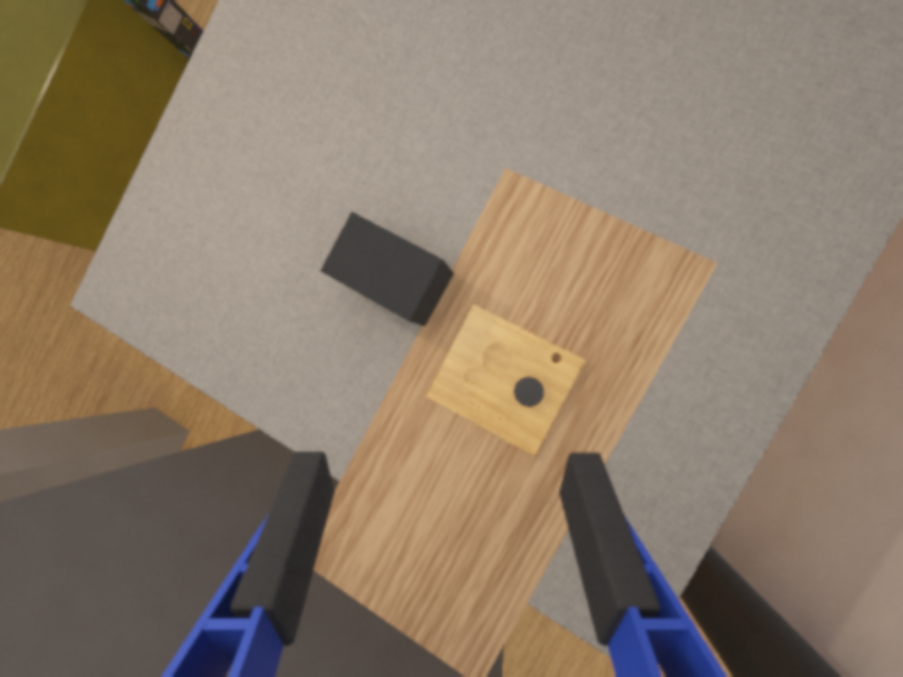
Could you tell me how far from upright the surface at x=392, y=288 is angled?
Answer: ~90°
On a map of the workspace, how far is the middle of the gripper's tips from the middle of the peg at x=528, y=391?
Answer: ~28 millimeters
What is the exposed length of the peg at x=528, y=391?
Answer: ~7 millimeters
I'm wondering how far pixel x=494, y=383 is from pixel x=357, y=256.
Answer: ~186 millimeters
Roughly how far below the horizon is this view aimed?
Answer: ~80°
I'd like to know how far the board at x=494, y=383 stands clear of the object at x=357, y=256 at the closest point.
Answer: ~35 millimeters
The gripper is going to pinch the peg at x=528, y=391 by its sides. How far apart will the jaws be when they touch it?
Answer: ~30 millimeters
